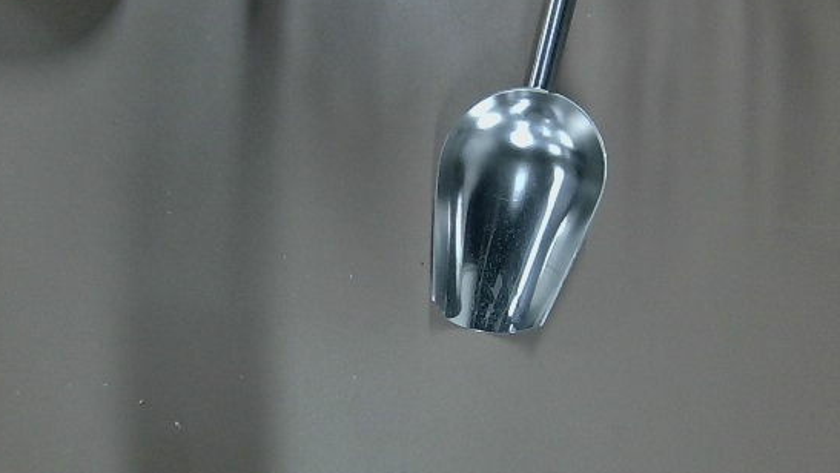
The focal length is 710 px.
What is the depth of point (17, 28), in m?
0.450
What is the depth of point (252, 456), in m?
0.447
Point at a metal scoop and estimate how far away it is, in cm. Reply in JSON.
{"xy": [521, 166], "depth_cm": 42.4}
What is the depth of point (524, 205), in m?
0.429
